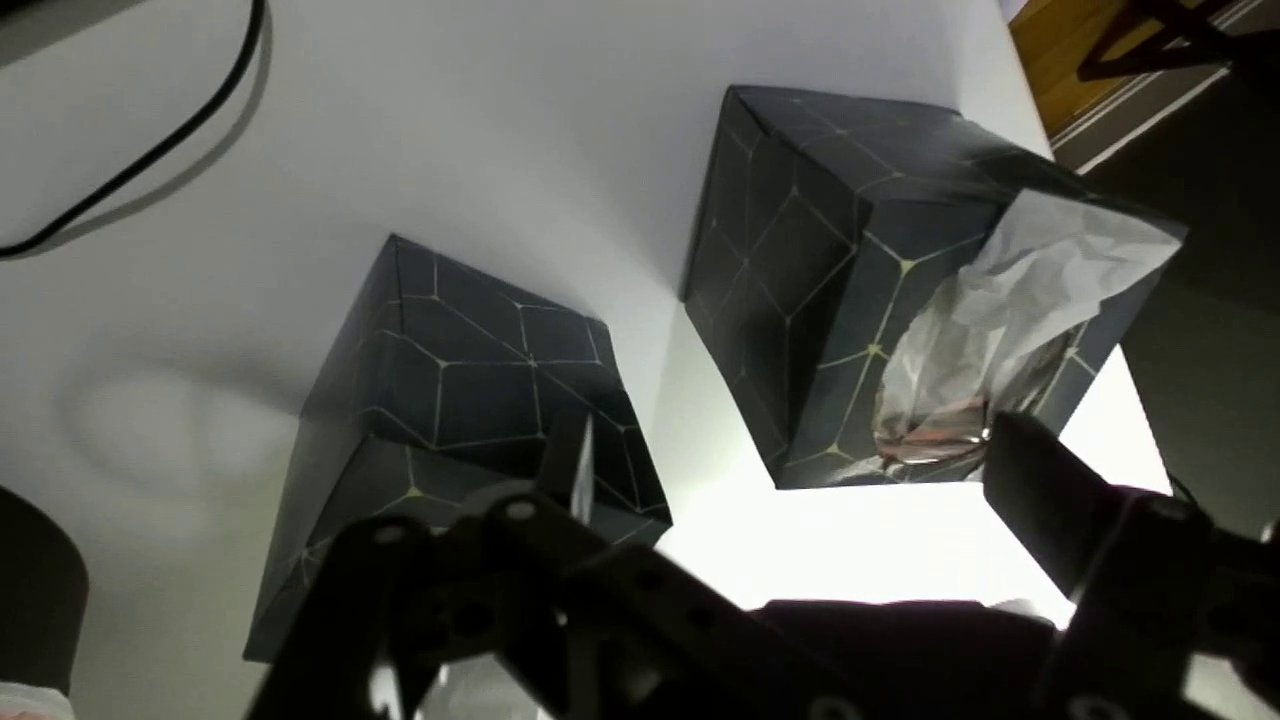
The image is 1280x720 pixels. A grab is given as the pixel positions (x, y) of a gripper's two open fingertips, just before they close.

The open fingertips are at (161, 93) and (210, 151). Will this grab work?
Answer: Yes

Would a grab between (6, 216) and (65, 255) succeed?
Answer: No

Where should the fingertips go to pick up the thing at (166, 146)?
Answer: [[105, 131], [173, 186]]

